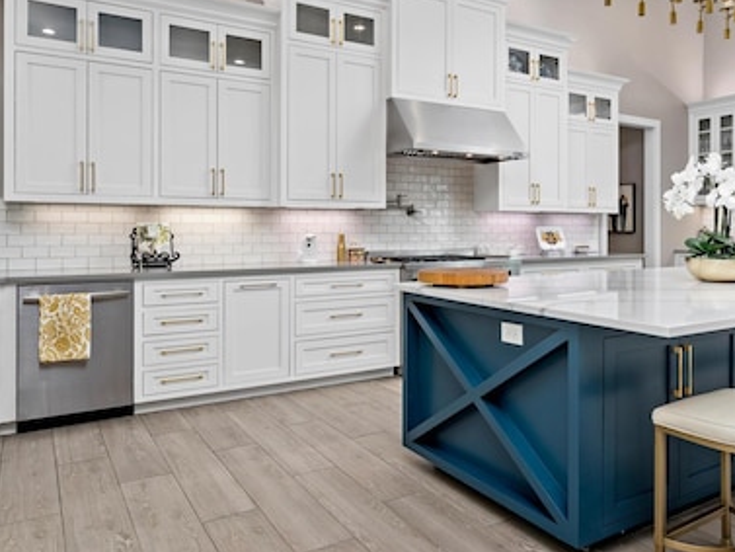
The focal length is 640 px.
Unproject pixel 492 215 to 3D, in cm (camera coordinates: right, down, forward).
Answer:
(122, -59, 611)

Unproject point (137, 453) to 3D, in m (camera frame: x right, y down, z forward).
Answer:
(-1.17, 0.91, 3.39)

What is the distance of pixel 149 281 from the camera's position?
160 inches

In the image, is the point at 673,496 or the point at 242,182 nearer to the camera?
the point at 673,496

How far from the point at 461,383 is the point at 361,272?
2.14m

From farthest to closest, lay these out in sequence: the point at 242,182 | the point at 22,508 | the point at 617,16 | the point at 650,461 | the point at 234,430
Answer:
the point at 617,16 → the point at 242,182 → the point at 234,430 → the point at 22,508 → the point at 650,461

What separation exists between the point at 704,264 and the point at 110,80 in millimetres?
3658

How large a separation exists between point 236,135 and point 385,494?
110 inches

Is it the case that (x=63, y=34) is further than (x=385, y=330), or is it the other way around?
(x=385, y=330)

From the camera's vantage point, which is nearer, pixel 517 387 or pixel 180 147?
pixel 517 387

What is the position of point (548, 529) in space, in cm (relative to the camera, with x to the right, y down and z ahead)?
(65, 90, 222)

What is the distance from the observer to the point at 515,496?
2431mm

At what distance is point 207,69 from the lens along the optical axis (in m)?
4.41

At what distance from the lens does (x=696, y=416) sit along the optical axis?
1.86 meters

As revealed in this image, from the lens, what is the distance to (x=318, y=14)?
183 inches

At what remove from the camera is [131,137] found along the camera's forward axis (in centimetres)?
421

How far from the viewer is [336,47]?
472cm

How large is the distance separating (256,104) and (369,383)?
219 centimetres

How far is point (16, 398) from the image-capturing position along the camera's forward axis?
12.3 feet

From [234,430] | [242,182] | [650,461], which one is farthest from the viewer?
[242,182]

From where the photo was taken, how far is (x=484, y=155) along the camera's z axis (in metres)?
5.10

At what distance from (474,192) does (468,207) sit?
0.53 ft

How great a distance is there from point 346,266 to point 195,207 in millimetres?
1150
